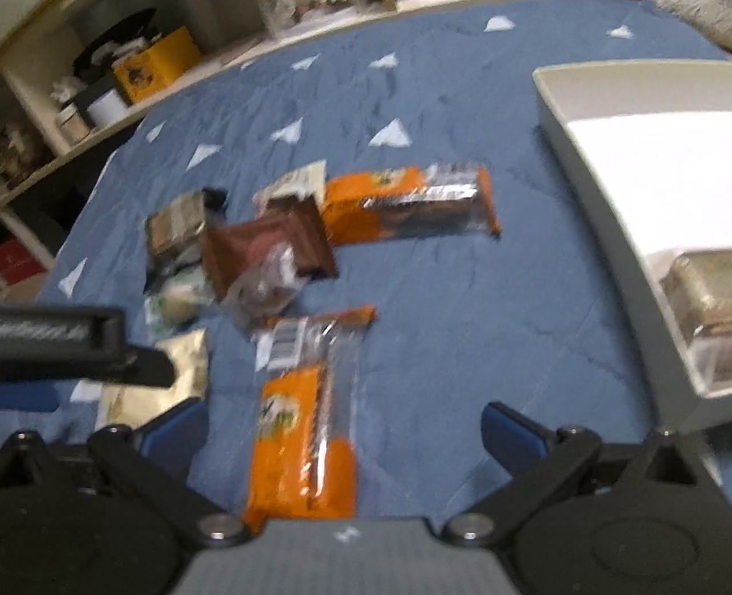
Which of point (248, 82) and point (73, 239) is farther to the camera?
point (248, 82)

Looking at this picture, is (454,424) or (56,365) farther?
(454,424)

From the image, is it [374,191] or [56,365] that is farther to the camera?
[374,191]

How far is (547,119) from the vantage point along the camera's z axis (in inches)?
10.89

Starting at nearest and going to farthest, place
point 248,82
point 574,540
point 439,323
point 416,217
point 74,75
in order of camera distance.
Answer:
point 574,540
point 439,323
point 416,217
point 248,82
point 74,75

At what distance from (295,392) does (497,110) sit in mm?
290

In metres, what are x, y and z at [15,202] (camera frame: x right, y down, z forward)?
(-0.906, -0.255, 0.802)

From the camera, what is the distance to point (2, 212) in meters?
0.79

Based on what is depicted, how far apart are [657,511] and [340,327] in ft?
0.63

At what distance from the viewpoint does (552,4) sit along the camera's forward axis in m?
0.44

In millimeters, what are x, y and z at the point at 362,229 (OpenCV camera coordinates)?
(-2, -45, 278)

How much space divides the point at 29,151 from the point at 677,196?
1150 millimetres

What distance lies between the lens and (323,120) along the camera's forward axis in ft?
1.25

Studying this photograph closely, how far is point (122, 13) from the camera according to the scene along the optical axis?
0.71 metres

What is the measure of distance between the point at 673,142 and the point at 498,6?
35.1 centimetres

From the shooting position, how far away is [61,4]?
439 mm

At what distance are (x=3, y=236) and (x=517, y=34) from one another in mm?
1366

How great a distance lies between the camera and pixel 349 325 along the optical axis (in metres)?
0.24

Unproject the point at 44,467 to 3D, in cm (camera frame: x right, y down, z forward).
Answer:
(-6.2, 3.3, 5.9)

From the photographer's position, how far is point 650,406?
16.4 centimetres

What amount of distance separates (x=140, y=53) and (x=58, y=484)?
0.82m

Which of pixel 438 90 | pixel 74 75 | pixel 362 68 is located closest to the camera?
pixel 438 90

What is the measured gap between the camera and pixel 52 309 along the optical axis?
0.347ft
